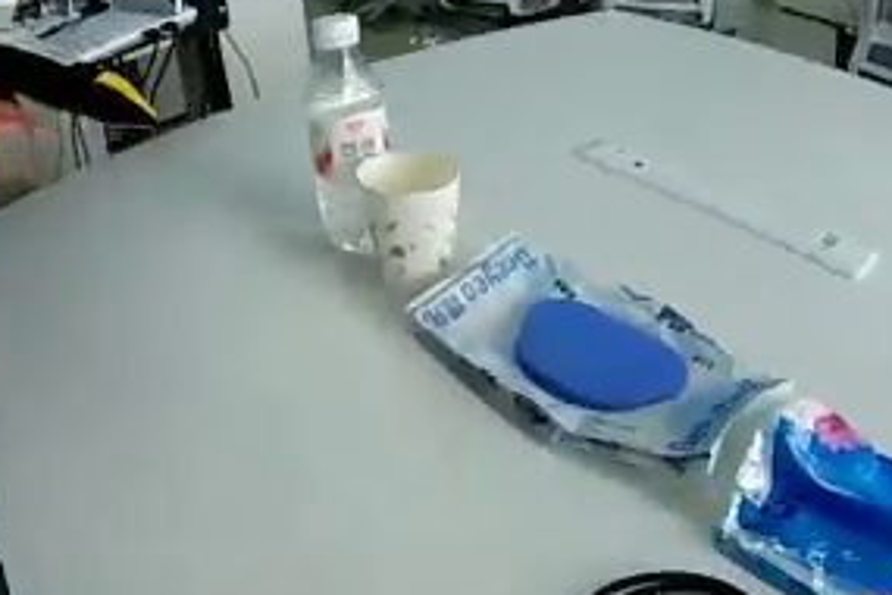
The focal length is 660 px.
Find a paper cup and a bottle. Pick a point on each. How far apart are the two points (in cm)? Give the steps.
Paper cup: pixel (420, 230), depth: about 42.1 cm
Bottle: pixel (345, 101), depth: about 42.7 cm
Difference across the image: about 10.8 cm
Depth difference = 42.7 - 42.1 = 0.6 cm
Distance = sqrt(difference across the image^2 + depth difference^2) = sqrt(10.8^2 + 0.6^2) = 10.8 cm
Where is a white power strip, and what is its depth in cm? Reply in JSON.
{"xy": [824, 245], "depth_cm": 49.5}
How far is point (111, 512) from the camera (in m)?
0.309
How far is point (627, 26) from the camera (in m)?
1.094
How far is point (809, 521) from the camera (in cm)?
28.2
